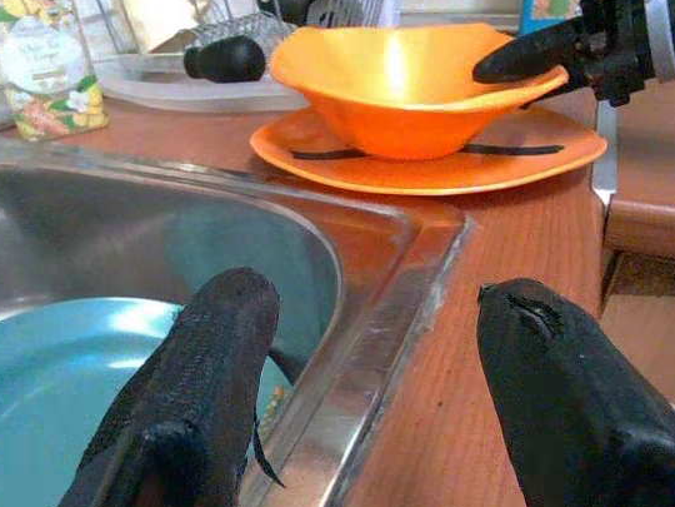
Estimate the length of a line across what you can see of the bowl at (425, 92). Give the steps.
Real span ≈ 15.0 cm
Edge pixels: (304, 95), (553, 89)
Span in pixels = √((553 - 304)² + (95 - 89)²) = 249 px
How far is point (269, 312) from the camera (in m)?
0.10
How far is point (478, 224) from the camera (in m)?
0.28
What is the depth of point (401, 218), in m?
0.28
